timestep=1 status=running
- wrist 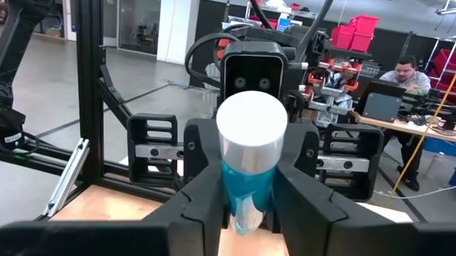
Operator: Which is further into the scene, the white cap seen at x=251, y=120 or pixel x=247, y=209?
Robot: Pixel x=247, y=209.
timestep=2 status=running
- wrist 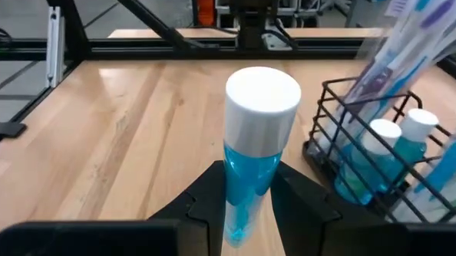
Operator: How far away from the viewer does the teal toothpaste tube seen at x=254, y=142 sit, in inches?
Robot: Around 2.8 in.
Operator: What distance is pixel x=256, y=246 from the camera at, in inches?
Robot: Around 8.9 in.
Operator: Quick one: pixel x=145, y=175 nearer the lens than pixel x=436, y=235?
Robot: No.
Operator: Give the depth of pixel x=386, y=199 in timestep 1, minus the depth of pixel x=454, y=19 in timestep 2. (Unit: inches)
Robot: 81.7 in.
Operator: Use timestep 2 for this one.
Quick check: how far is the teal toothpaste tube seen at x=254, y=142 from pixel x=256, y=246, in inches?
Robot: Around 7.4 in.
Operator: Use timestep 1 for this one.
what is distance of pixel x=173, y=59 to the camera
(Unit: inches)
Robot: Around 195.2 in.
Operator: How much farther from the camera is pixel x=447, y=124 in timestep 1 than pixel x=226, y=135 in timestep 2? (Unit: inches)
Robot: 74.9 in.
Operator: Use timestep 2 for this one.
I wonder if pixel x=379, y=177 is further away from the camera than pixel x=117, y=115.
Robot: No.
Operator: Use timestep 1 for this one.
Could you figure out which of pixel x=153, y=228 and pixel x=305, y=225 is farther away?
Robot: Pixel x=305, y=225.
